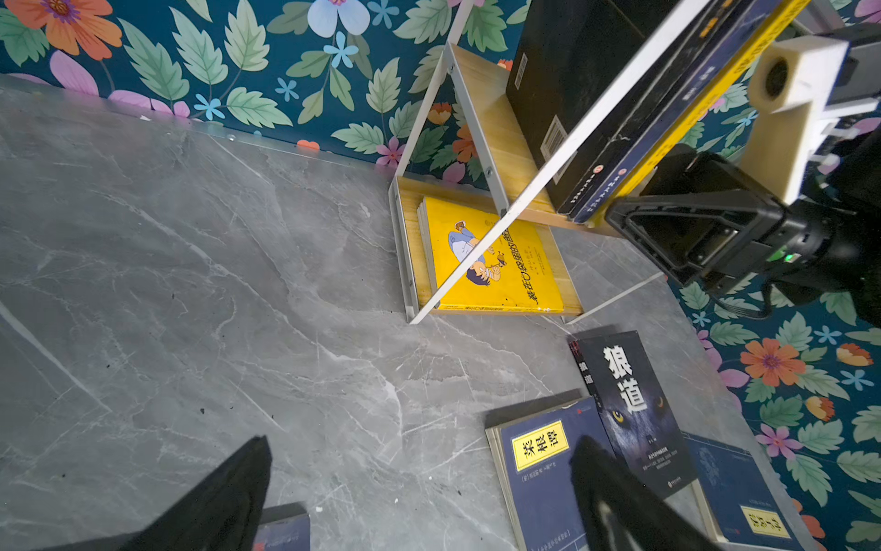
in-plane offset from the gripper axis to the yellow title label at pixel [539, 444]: 14.1 cm right and 23.7 cm down
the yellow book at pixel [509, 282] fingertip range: 35.0 cm
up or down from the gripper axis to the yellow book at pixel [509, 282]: down
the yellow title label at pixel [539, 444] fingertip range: 32.8 cm
